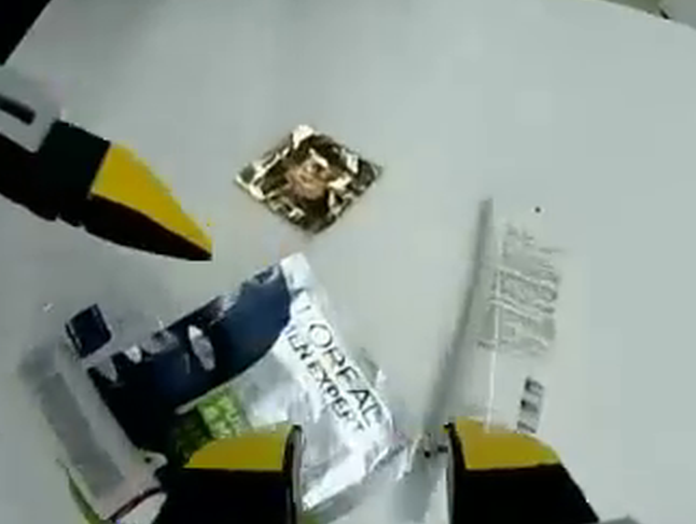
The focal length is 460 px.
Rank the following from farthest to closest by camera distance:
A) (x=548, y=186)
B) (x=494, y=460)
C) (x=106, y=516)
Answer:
(x=548, y=186)
(x=106, y=516)
(x=494, y=460)

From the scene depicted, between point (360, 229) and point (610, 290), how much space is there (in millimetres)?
152

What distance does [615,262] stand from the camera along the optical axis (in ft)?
0.807

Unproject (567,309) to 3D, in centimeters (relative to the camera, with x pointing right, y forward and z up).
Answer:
(12.0, 22.9, -2.8)

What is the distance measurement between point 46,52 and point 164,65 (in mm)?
136

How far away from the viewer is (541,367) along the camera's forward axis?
0.697 feet

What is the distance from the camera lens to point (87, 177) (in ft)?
0.396

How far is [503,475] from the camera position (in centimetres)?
8.9

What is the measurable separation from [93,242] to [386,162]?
17.9 cm

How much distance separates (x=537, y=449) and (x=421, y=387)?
0.110 metres

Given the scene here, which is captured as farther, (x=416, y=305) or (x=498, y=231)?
(x=498, y=231)

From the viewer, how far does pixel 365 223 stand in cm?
24.6

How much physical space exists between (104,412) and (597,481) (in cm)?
23.0

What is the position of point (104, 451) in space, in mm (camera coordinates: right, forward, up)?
(-96, 149, -76)

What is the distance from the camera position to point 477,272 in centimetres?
23.6

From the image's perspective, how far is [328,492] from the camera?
0.179 metres

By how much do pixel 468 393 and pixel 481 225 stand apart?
98 millimetres

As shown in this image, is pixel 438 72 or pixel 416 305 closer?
pixel 416 305

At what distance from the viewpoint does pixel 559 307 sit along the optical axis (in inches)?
9.04

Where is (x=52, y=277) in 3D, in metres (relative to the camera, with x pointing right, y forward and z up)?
(-0.165, 0.215, -0.012)

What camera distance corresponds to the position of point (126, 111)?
0.276m

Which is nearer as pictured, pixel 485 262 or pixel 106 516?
pixel 106 516

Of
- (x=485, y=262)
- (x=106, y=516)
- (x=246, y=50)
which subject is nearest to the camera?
(x=106, y=516)
